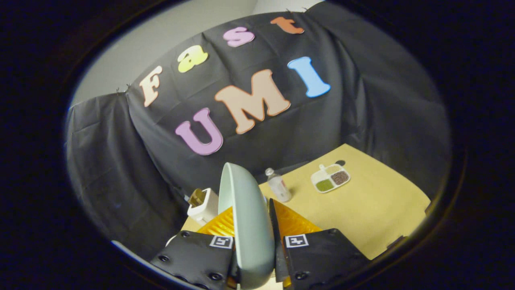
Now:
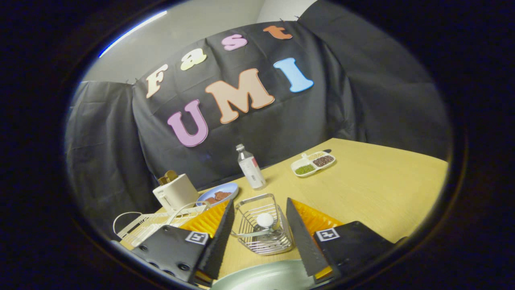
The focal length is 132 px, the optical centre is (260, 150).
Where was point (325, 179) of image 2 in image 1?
[341, 197]
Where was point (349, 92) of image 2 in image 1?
[363, 97]
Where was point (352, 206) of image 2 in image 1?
[358, 222]
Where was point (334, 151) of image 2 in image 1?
[347, 164]
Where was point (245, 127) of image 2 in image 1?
[260, 134]
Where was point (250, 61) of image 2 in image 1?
[261, 60]
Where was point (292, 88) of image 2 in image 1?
[308, 93]
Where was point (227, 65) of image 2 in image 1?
[235, 65]
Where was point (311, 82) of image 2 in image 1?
[328, 86]
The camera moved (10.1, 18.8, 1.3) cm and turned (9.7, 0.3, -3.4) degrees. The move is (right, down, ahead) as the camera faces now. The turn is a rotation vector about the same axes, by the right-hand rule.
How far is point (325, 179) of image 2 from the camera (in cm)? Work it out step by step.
In image 1: (341, 197)
Lens distortion: too large to triangulate
Depth ≈ 34.4 cm
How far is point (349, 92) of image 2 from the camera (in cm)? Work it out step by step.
In image 1: (363, 97)
Lens distortion: too large to triangulate
Depth ≈ 63.3 cm
